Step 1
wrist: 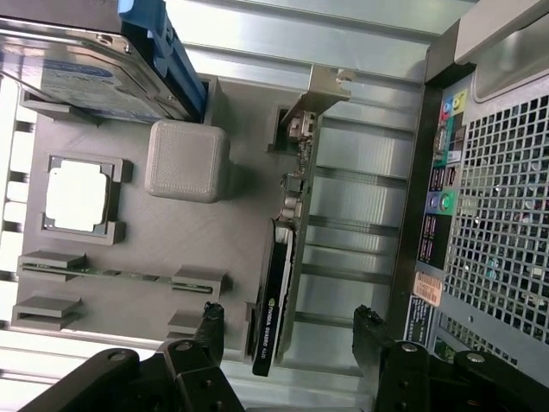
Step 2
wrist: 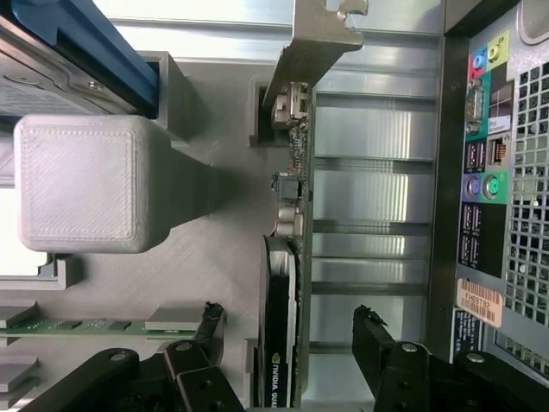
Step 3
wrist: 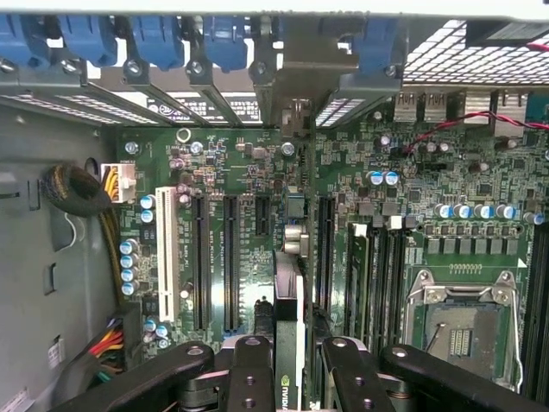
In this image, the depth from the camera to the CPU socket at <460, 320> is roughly 22.9 centimetres.
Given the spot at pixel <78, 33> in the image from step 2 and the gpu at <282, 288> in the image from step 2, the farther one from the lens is the gpu at <282, 288> in the image from step 2.
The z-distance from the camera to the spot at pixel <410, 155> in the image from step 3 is 21.7 centimetres.
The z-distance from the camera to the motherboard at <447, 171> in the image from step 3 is 22.0 centimetres.
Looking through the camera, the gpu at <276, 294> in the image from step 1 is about 19.2 centimetres away.
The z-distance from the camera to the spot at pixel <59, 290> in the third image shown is 17.4 centimetres.
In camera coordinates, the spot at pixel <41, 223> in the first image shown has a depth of 25.0 centimetres.
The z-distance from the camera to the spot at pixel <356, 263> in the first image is 27.8 centimetres.
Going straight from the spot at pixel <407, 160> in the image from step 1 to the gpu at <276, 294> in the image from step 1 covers 16.2 centimetres.
